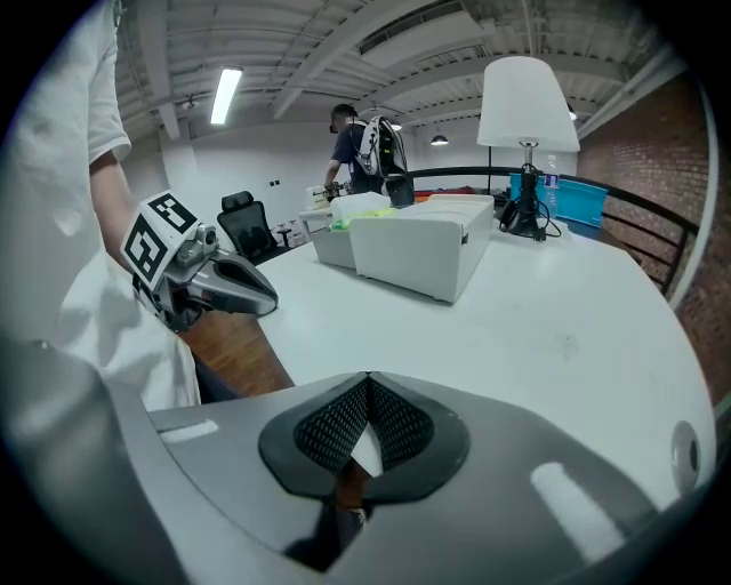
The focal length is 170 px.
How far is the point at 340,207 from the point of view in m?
0.29

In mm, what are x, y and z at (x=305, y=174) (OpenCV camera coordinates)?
(-1389, -2568, 3321)

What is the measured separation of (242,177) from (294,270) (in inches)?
149.45

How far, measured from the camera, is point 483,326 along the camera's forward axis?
0.453 ft

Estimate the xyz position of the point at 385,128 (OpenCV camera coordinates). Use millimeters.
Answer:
(126, -1128, 948)

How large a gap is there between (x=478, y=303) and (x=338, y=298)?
6.35 inches

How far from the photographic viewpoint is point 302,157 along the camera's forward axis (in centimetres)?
314.4

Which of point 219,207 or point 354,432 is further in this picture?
point 219,207

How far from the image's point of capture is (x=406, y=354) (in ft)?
0.43

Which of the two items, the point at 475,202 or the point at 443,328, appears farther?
the point at 475,202

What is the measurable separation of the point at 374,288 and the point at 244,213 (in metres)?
2.03

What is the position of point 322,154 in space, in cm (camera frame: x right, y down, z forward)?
(-106.2, -317.5, 340.7)

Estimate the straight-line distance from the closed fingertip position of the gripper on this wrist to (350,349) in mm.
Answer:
40

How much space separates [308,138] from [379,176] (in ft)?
12.03

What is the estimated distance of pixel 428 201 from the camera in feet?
1.10

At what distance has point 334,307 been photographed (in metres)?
0.20

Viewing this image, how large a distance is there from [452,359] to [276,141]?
4514 mm

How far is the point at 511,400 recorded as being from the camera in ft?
0.27

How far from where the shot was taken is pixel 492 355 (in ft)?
0.37

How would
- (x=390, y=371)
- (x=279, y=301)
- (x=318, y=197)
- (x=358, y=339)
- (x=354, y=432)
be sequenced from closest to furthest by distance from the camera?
(x=354, y=432) < (x=390, y=371) < (x=358, y=339) < (x=279, y=301) < (x=318, y=197)

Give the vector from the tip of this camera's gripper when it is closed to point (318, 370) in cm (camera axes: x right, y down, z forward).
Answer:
(-3.4, 1.5, 2.4)

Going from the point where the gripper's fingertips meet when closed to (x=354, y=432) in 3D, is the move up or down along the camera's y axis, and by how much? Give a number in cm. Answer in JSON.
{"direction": "down", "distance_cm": 2.9}

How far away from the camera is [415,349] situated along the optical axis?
0.14 m

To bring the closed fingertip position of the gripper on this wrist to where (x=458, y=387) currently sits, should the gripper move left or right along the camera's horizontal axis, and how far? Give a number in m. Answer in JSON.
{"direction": "right", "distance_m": 0.069}

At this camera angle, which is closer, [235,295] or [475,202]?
[235,295]

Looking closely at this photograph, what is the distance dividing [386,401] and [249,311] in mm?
193

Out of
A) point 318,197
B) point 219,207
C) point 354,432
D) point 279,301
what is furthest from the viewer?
point 219,207
